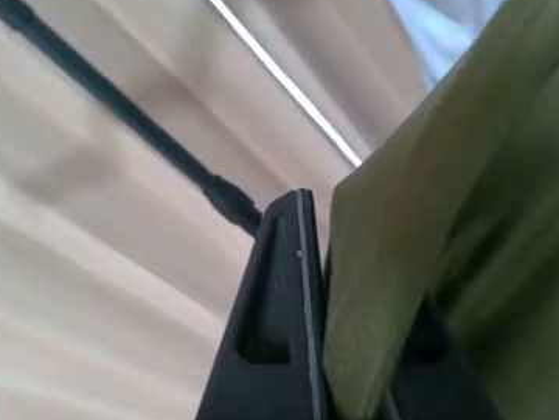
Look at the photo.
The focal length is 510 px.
how far away is the surface at (333, 28) from the camera in this shot
Roughly 69.4 cm.
What depth does the camera see the surface at (17, 117) at?
63.1 cm, roughly.
How far is the surface at (384, 13) from where the picture was taken?
Somewhere near 69.1 cm.
How far from the camera would you say the surface at (364, 87) is?
75.5 cm from the camera.
Could you tell me how far apart the surface at (395, 105) and the surface at (364, 87) really are?
6.7 cm
dist the surface at (480, 3) to the surface at (429, 41)?
Looks like 14.3 cm.
What is the direct line distance between the surface at (333, 28) and the surface at (17, 117)?
That's roughly 42.1 cm.
